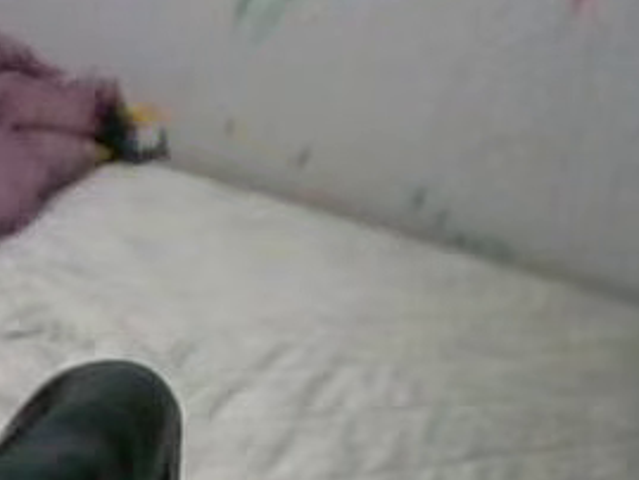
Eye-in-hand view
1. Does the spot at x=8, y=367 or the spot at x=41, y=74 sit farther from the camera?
The spot at x=41, y=74 sits farther back.
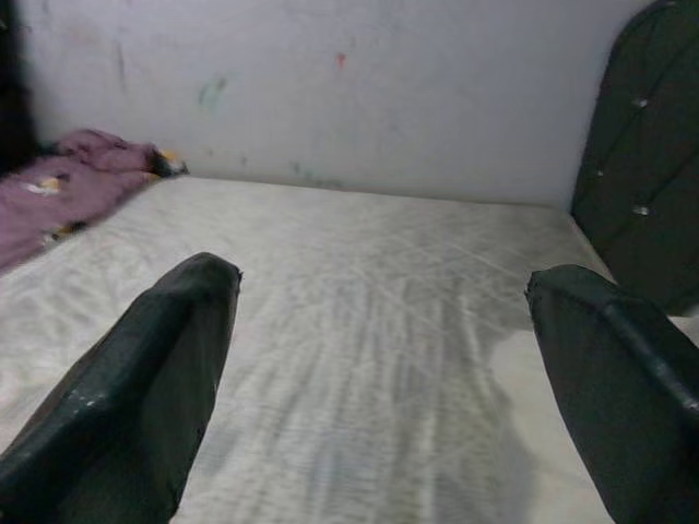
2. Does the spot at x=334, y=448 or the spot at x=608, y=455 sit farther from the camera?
The spot at x=334, y=448 sits farther back.
